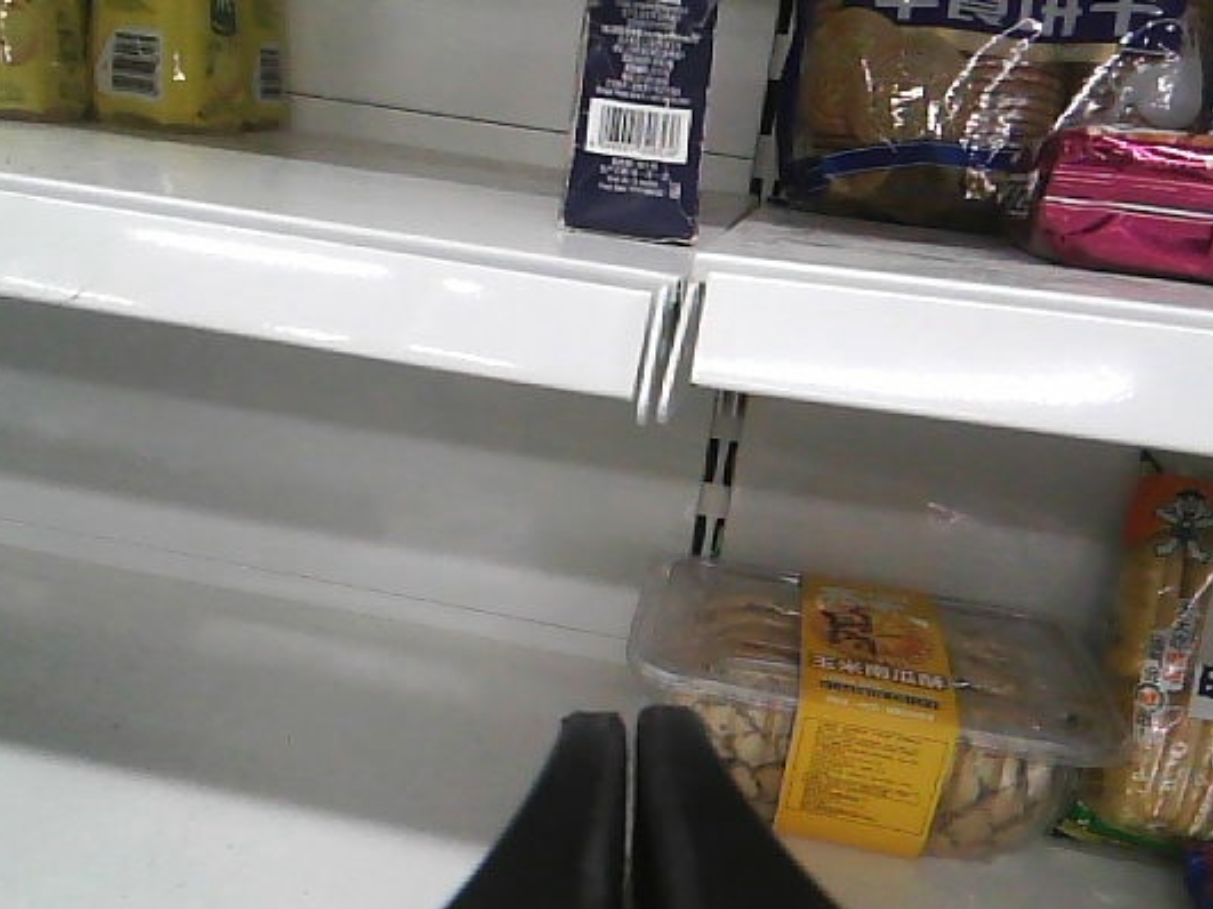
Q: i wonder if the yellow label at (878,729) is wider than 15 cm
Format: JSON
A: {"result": false}
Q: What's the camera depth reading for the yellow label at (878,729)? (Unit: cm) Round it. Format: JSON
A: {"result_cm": 52}
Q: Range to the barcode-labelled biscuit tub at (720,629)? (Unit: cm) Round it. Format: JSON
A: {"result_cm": 59}
